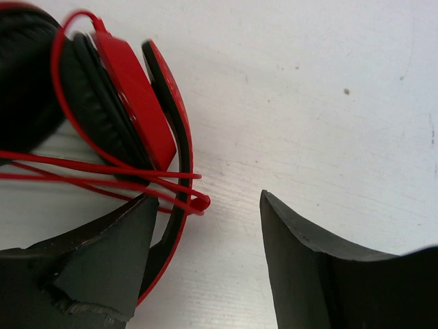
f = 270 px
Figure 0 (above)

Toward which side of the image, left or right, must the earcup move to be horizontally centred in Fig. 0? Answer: Right.
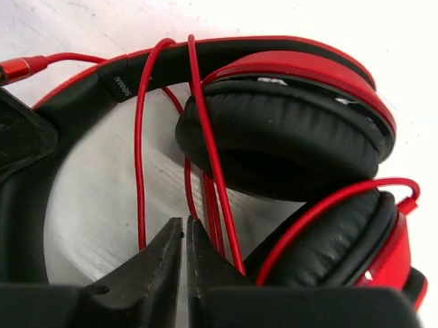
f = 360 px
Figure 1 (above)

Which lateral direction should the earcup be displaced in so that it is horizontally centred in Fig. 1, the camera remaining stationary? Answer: Left.
